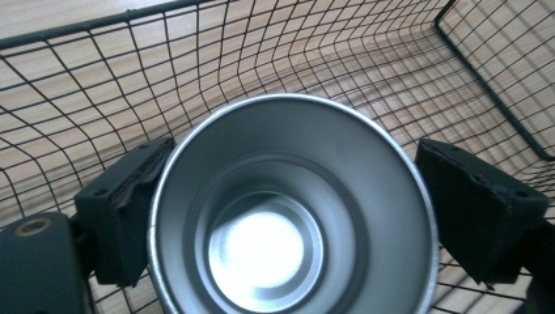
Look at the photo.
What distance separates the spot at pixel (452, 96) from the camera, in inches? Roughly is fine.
Close to 9 inches.
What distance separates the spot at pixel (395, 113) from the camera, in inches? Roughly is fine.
Close to 8 inches.
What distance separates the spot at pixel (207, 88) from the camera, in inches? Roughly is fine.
Close to 7 inches.
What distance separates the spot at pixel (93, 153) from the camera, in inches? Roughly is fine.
Close to 6 inches.
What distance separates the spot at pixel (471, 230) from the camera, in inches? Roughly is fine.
Close to 3 inches.
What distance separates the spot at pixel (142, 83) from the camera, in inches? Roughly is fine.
Close to 7 inches.
